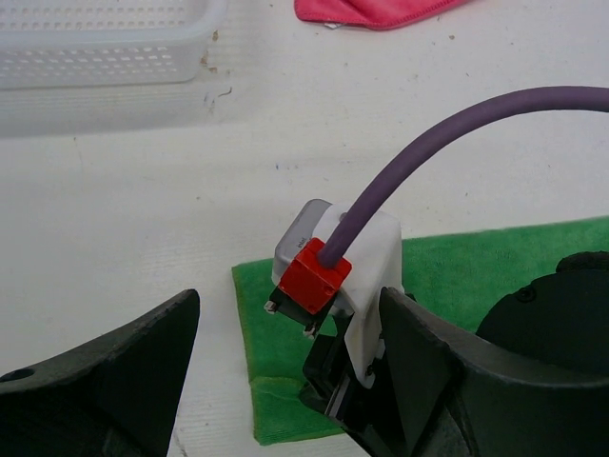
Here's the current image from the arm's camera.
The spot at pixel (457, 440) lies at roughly 7.6cm from the camera.
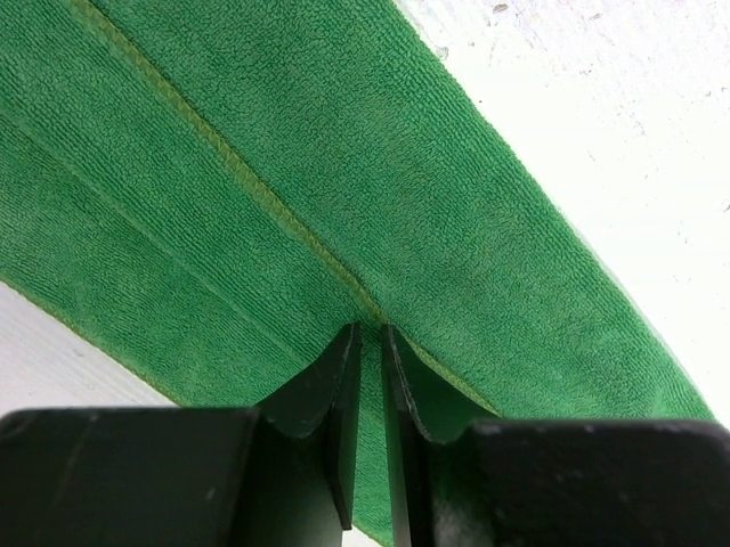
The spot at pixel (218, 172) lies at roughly 13.5cm from the camera.
